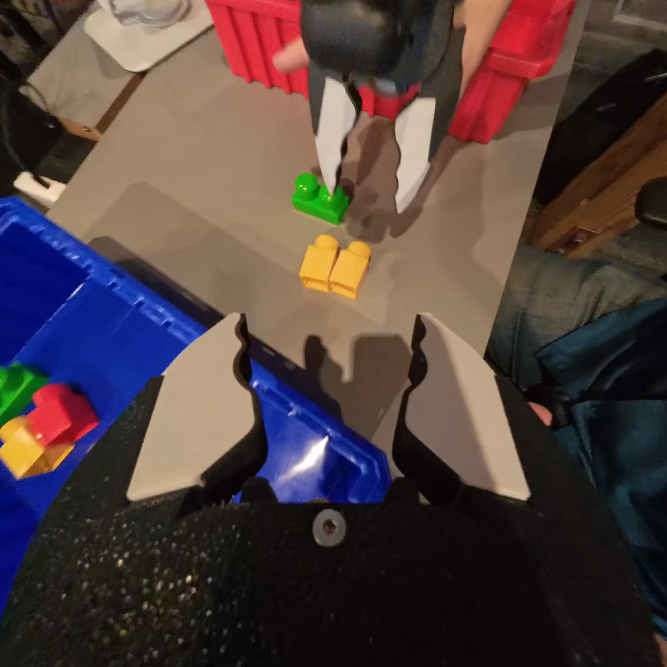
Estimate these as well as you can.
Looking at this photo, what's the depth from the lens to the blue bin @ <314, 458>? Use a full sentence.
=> Seen from the camera, the blue bin @ <314, 458> lies at a depth of 11.2 inches.
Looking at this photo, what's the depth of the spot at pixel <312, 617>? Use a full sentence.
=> Seen from the camera, the spot at pixel <312, 617> lies at a depth of 1.6 inches.
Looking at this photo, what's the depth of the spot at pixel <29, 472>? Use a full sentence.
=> Seen from the camera, the spot at pixel <29, 472> lies at a depth of 10.4 inches.
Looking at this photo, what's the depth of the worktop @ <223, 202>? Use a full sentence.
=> Seen from the camera, the worktop @ <223, 202> lies at a depth of 14.5 inches.
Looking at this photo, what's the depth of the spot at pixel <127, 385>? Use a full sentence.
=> Seen from the camera, the spot at pixel <127, 385> lies at a depth of 12.2 inches.
